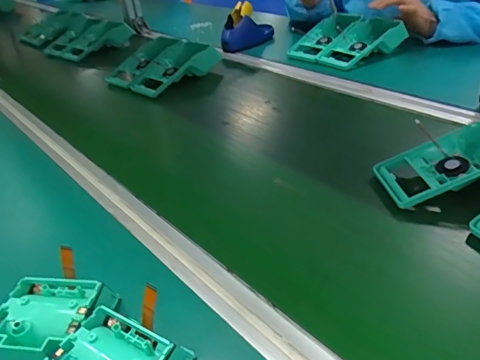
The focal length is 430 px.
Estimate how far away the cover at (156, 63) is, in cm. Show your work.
Edge pixels: (117, 85), (207, 44)
Actual size ≈ 20.0 cm
Size in pixels = √((207 - 117)² + (85 - 44)²) = 99 px
Distance = focal length · actual size / size in pixels = 430 · 20.0 / 99 = 86.9 cm
